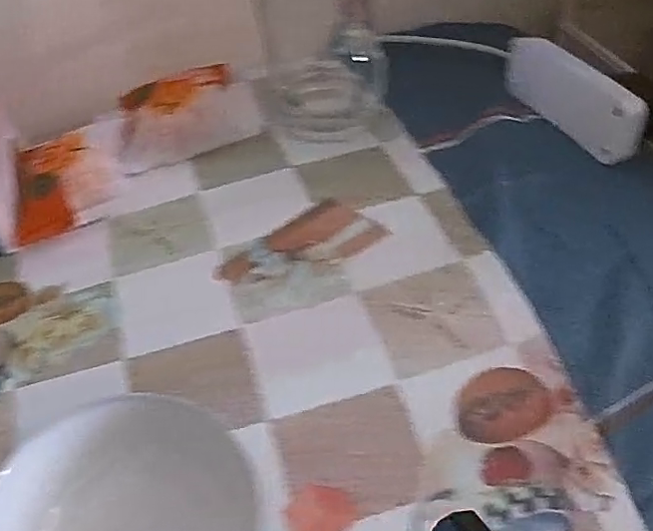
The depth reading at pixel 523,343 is 310 mm.
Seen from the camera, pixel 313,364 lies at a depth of 309 mm.
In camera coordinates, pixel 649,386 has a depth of 288 mm.
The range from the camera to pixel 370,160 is 420 mm.
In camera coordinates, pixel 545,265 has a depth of 345 mm.
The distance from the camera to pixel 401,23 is 545 mm.
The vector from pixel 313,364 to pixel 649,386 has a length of 182 mm.
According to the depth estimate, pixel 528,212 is 374 mm from the camera.
